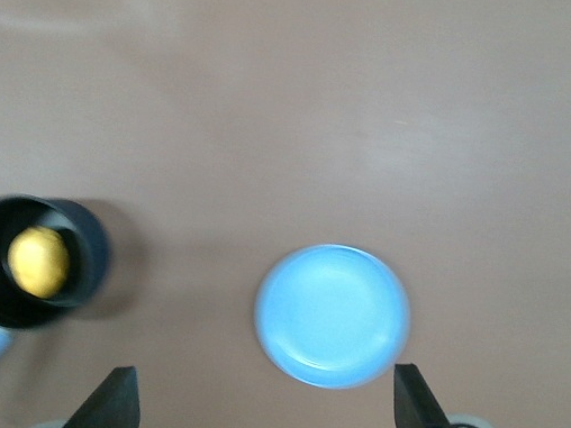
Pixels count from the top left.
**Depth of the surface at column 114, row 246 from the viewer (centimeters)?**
62.1 cm

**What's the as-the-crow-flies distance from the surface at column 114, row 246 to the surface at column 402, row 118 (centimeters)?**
44.3 cm

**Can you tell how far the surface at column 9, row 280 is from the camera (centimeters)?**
61.5 cm

